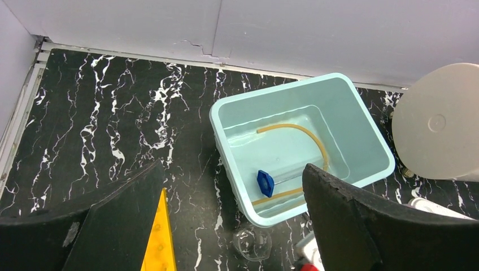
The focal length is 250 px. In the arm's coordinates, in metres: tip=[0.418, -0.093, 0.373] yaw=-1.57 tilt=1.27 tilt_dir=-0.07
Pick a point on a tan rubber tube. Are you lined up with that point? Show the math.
Tan rubber tube: at (286, 125)
Spot straight below the gripper: (194, 215)
Offset right in the picture ≈ 0.199 m
Offset up in the picture ≈ 0.204 m
Picture right, in the arm's axes = (cos(yaw), sin(yaw)) = (cos(-1.57), sin(-1.57)) = (0.001, -1.000)
Picture up, in the arm's axes = (-sin(yaw), cos(yaw)) = (1.000, 0.001)
Move = offset right · picture right + offset up · picture up = 0.199 · (0.001, -1.000) + 0.204 · (1.000, 0.001) = (0.204, -0.199) m
Goal = tip + move = (0.418, -0.093) + (0.204, -0.199) = (0.622, -0.292) m
Distance to move = √(0.204² + (-0.199)²) = 0.285 m
Lined up (within 0.02 m)? 0.285 ≥ 0.02, so no
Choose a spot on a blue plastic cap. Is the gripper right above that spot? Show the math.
Blue plastic cap: at (265, 180)
Spot straight below the gripper: (194, 215)
Offset right in the picture ≈ 0.132 m
Offset up in the picture ≈ 0.066 m
Picture right, in the arm's axes = (cos(yaw), sin(yaw)) = (cos(-1.57), sin(-1.57)) = (0.001, -1.000)
Picture up, in the arm's axes = (-sin(yaw), cos(yaw)) = (1.000, 0.001)
Move = offset right · picture right + offset up · picture up = 0.132 · (0.001, -1.000) + 0.066 · (1.000, 0.001) = (0.066, -0.132) m
Goal = tip + move = (0.418, -0.093) + (0.066, -0.132) = (0.484, -0.225) m
Distance to move = √(0.066² + (-0.132)²) = 0.148 m
Lined up (within 0.02 m)? 0.148 ≥ 0.02, so no
